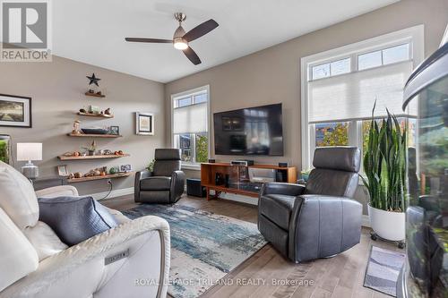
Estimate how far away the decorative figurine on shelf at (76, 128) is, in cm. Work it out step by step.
Edges: (76, 120), (75, 134)
Actual span: about 26.4 cm
Span in the image = sqrt((76 - 75)^2 + (134 - 120)^2) = 14 px
Focal length: about 200 px
Depth = focal length * actual span / span in the image = 200 * 26.4 / 14 = 377.1 cm
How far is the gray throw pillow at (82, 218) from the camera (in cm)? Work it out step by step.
Edges: (39, 220), (111, 214)
Actual span: about 34.6 cm
Span in the image = sqrt((111 - 39)^2 + (220 - 214)^2) = 72 px
Depth = focal length * actual span / span in the image = 200 * 34.6 / 72 = 96.1 cm
